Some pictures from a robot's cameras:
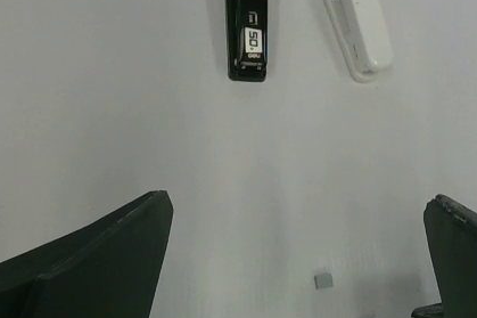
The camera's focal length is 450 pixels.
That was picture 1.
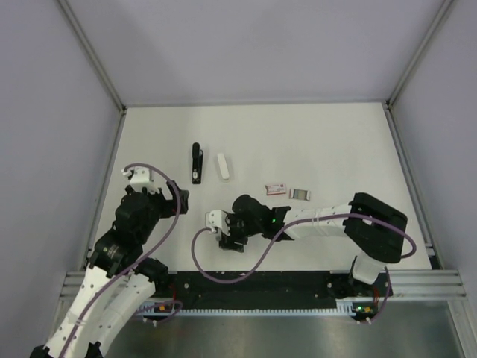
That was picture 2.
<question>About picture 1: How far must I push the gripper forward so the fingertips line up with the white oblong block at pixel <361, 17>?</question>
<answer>That'd be 24.5 cm.</answer>
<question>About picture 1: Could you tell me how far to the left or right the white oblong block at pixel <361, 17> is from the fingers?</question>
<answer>For the white oblong block at pixel <361, 17>: 5.4 cm right.</answer>
